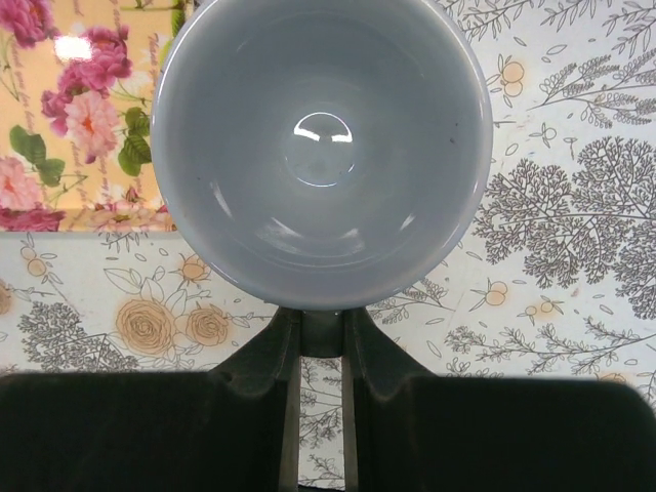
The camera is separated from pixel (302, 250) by 0.116 m.
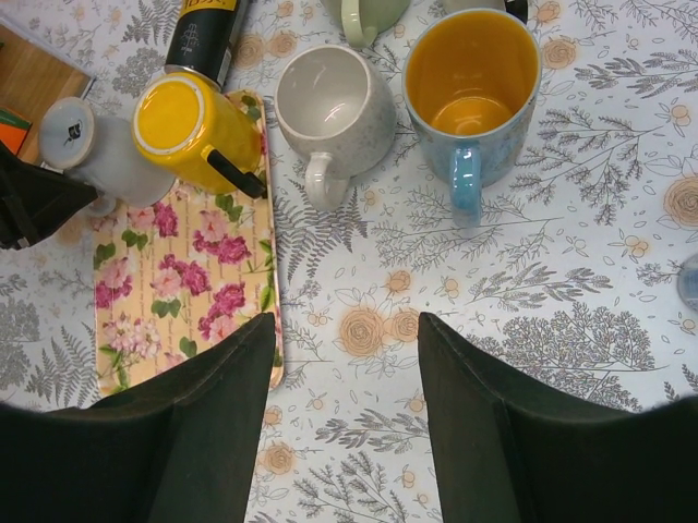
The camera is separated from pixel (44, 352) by 0.484 m.
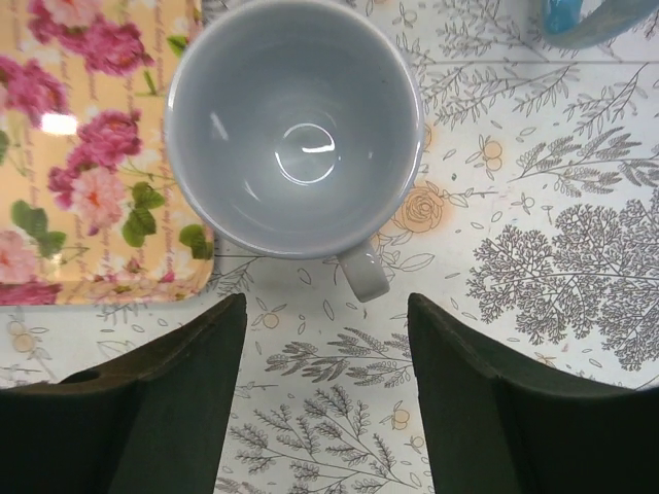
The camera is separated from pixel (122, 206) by 0.228 m.
